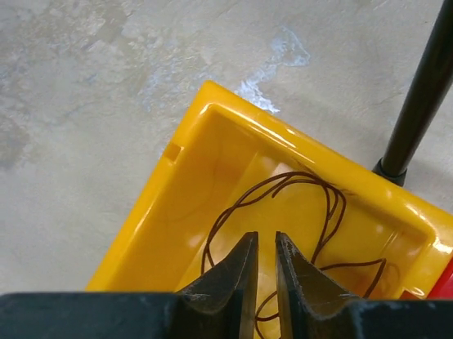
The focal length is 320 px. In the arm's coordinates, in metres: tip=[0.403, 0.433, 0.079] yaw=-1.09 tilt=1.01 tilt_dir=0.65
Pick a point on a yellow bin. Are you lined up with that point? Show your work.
Yellow bin: at (227, 144)
Spot straight below the gripper: (289, 239)
Error right in the picture ≈ -0.020 m
Error up in the picture ≈ 0.046 m
Picture right, in the arm's axes = (cos(yaw), sin(yaw)) = (cos(-1.09), sin(-1.09)) = (0.462, -0.887)
Picture up, in the arm's axes = (-sin(yaw), cos(yaw)) = (0.887, 0.462)
Move = error right · picture right + error up · picture up = -0.020 · (0.462, -0.887) + 0.046 · (0.887, 0.462) = (0.032, 0.039) m
Goal = tip + move = (0.403, 0.433) + (0.032, 0.039) = (0.435, 0.472) m
Distance to move = √(0.032² + 0.039²) = 0.050 m
Lined up (within 0.02 m)? 0.050 ≥ 0.02, so no
